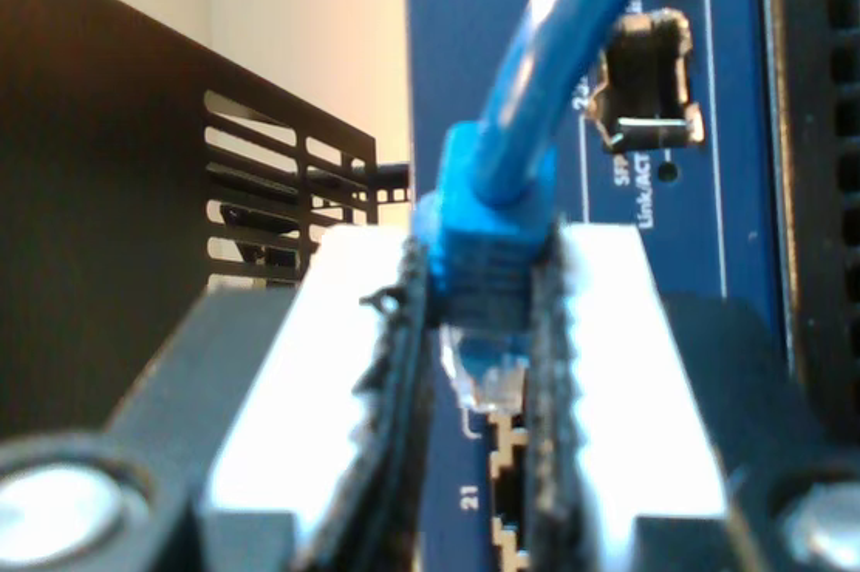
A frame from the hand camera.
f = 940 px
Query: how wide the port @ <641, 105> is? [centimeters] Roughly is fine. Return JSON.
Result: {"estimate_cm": 1}
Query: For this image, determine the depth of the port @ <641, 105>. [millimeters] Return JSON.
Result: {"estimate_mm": 113}
